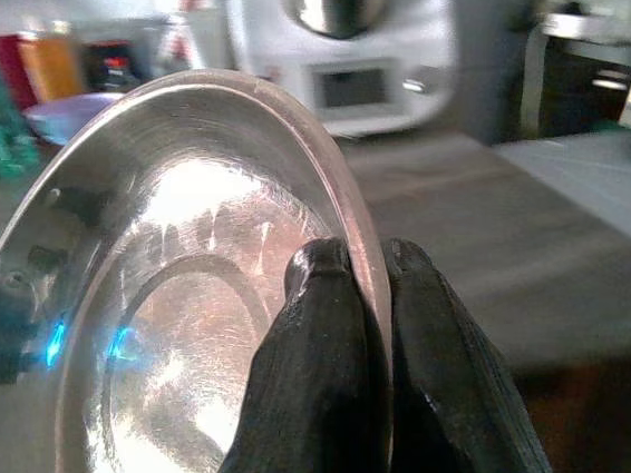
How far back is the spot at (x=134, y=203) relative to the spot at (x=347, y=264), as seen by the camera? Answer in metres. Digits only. 0.082
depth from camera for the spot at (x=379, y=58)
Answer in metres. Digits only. 0.576
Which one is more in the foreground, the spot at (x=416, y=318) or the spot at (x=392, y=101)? spot at (x=416, y=318)
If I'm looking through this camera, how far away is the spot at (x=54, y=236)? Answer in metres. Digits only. 0.164
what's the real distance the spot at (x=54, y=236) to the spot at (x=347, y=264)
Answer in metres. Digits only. 0.131
